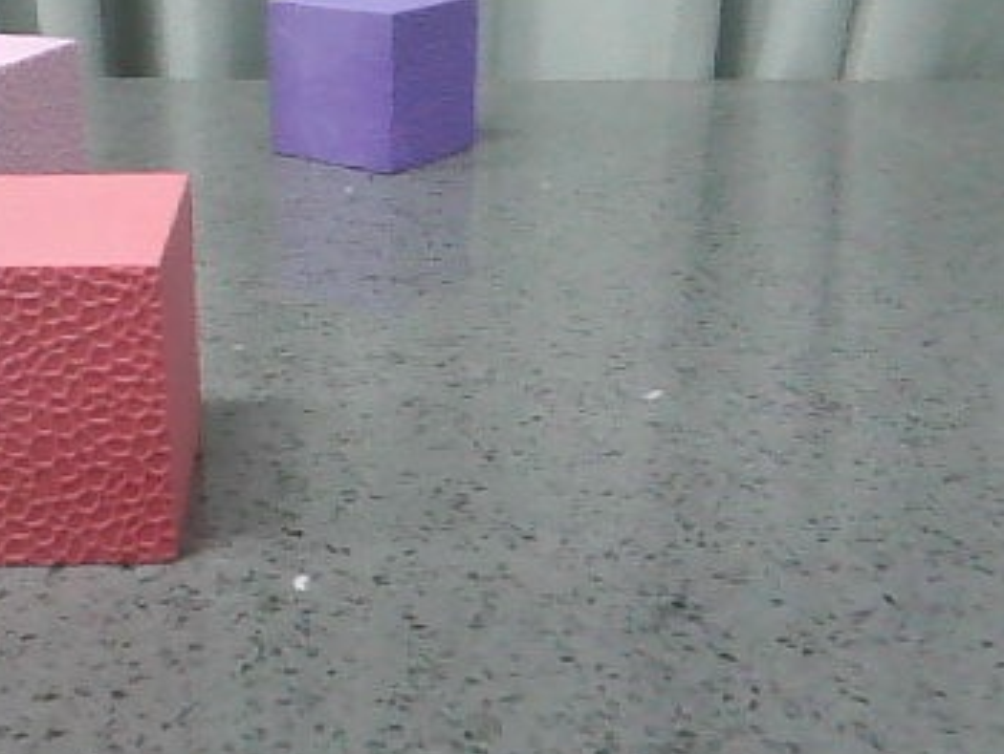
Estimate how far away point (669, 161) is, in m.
0.707
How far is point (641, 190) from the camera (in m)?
0.711
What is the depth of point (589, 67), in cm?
70.3
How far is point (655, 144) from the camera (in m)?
0.706
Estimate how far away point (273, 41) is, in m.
0.538
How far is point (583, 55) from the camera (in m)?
0.704
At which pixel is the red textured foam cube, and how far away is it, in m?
(15, 359), 0.250 m
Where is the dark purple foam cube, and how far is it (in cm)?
(382, 81), 51.8 cm
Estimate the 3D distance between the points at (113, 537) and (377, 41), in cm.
30.0
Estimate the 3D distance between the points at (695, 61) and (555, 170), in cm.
8.9
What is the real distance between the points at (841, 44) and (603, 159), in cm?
12.7
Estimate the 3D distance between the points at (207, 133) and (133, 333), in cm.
49.9
